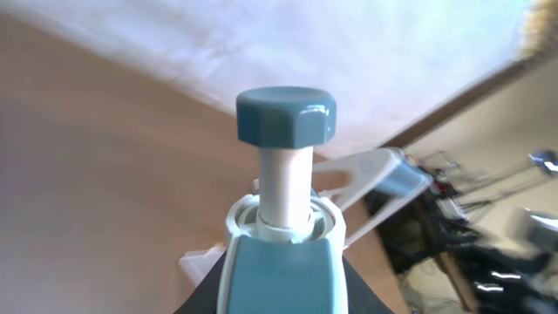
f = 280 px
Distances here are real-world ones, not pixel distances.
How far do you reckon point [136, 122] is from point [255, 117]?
Roughly 17.8 in.
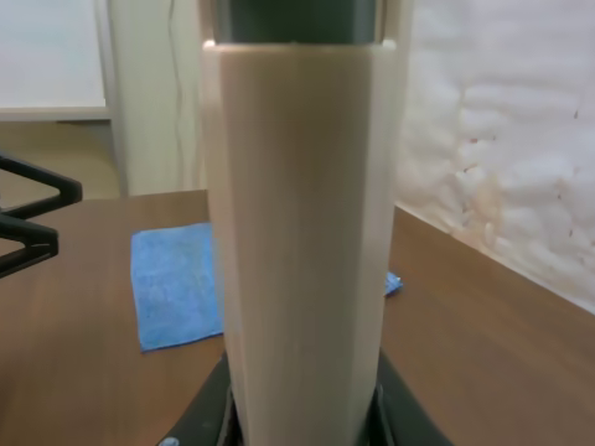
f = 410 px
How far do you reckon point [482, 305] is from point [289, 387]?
Roughly 18.7 in.
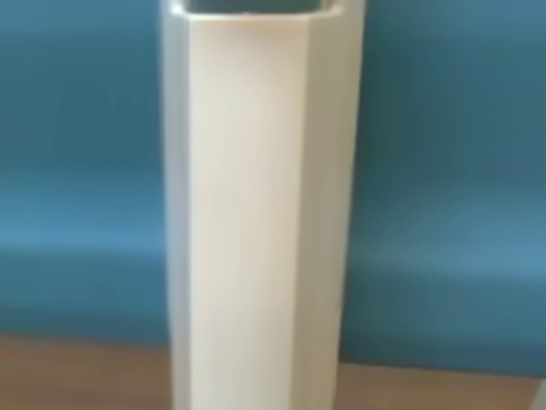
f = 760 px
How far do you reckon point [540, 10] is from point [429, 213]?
Roughly 1.3 in.
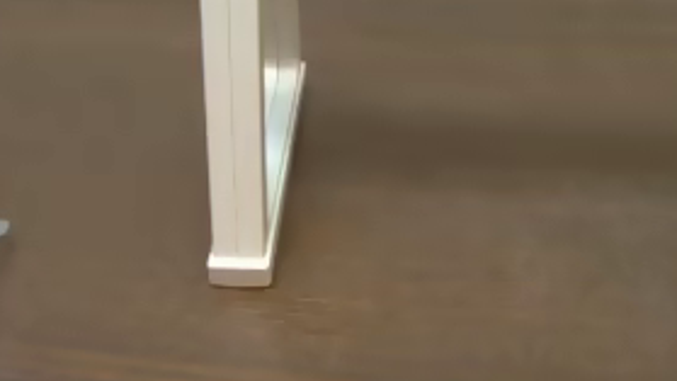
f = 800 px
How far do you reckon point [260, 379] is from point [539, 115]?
Roughly 8.9 in.
